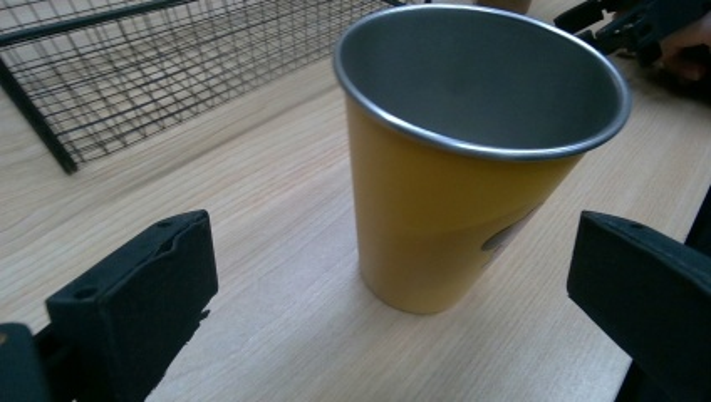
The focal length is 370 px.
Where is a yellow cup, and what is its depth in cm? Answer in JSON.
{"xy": [436, 210], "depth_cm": 10.6}
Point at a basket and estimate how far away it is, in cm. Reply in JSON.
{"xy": [126, 76], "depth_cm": 29.3}
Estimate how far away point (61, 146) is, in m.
0.21
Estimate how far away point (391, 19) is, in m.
0.13
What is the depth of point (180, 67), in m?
0.31
